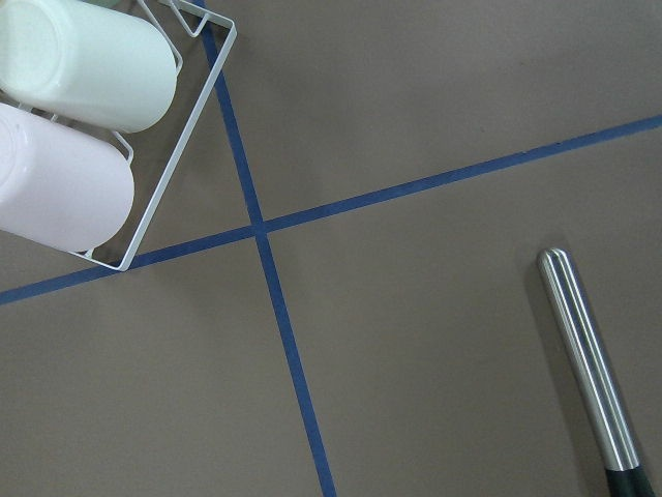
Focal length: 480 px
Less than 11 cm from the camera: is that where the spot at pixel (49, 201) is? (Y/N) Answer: N
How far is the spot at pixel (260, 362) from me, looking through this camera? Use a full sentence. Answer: The distance from the camera to the spot at pixel (260, 362) is 38.3 cm.
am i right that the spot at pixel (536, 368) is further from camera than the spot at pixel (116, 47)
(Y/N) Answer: Y
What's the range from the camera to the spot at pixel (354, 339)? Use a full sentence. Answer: The camera sees the spot at pixel (354, 339) at a depth of 38.8 cm.
